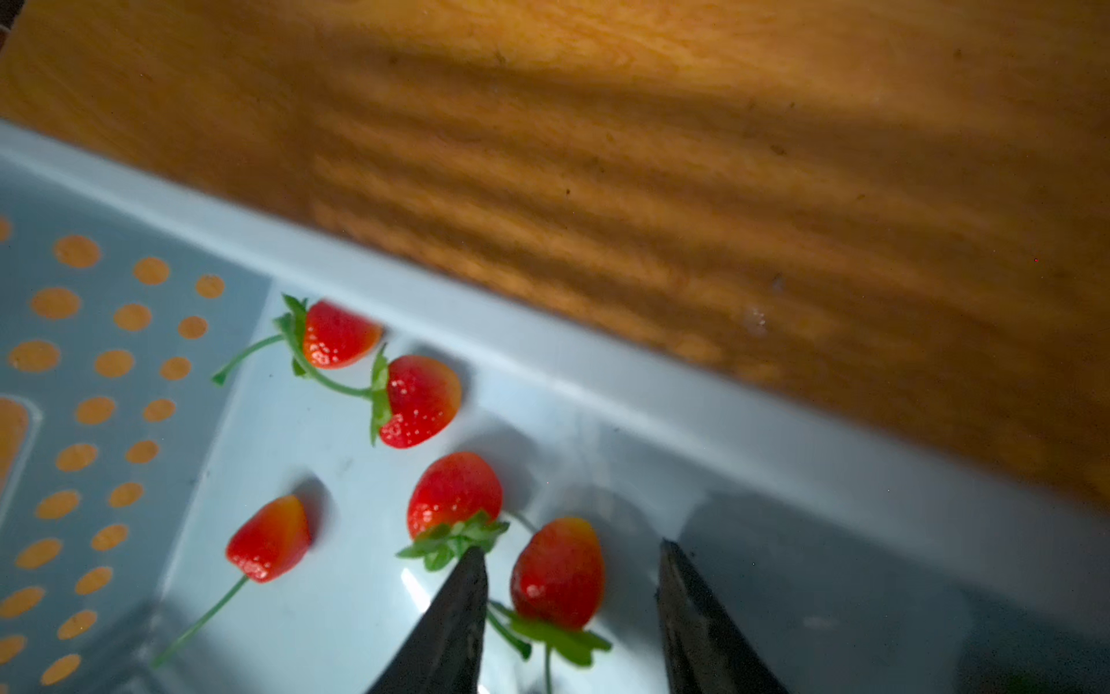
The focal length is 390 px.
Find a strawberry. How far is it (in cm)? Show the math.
Pixel: (559, 576)
Edges: (514, 631), (604, 572)
Apparent size = sqrt((604 - 514)^2 + (631 - 572)^2) = 108 px
Real size ≈ 2.4 cm
Distance = focal length * real size / apparent size = 390 * 2.4 / 108 = 8.7 cm
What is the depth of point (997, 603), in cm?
7.9
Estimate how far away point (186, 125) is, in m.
0.191
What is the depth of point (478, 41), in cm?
14.3
